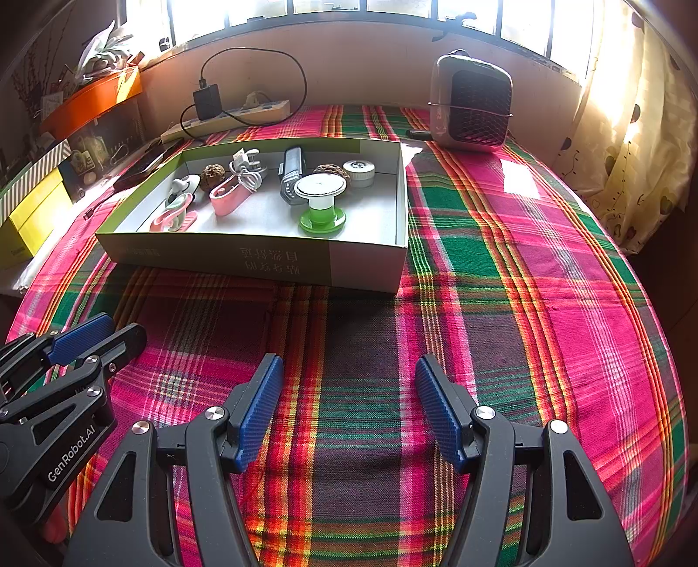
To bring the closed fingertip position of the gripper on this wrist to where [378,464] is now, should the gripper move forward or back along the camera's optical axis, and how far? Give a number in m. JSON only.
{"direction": "back", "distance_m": 0.033}

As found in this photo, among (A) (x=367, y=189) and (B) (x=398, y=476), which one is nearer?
(B) (x=398, y=476)

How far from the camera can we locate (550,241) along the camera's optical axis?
18.6 centimetres

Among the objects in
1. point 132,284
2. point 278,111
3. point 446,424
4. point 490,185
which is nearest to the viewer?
point 446,424

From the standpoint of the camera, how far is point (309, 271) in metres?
0.144

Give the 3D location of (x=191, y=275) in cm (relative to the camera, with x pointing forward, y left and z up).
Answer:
(16.0, 10.5, 1.1)

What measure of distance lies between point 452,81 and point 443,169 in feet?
0.388

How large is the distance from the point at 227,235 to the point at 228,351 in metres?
0.061

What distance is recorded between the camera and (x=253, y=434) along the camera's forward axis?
0.075 m

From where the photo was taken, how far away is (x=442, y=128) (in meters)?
0.272

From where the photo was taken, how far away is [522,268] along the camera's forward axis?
16.5 cm

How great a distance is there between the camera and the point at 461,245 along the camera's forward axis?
17.6 cm

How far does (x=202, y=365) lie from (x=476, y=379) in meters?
0.141

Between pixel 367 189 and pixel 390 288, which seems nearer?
pixel 390 288

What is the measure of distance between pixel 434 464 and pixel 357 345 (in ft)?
0.226

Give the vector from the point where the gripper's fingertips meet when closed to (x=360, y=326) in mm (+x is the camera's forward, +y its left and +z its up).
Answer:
(9, -6, 19)

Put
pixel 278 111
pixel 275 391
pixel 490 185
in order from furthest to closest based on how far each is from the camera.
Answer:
pixel 278 111 > pixel 490 185 > pixel 275 391

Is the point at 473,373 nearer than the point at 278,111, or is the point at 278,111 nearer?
the point at 473,373

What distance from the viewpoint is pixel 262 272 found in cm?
15.0

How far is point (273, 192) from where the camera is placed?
0.217 m

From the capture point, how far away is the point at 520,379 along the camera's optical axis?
0.116 meters

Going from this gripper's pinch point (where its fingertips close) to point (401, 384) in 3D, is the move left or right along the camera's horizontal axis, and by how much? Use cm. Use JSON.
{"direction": "right", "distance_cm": 2.4}

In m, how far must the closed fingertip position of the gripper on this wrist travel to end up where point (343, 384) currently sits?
0.012

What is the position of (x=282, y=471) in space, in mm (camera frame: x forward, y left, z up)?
(93, 27, -76)

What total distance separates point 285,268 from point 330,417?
3.20 inches

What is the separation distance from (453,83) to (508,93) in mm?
84

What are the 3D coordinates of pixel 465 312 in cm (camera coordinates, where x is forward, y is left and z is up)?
(14.3, -6.7, -1.2)
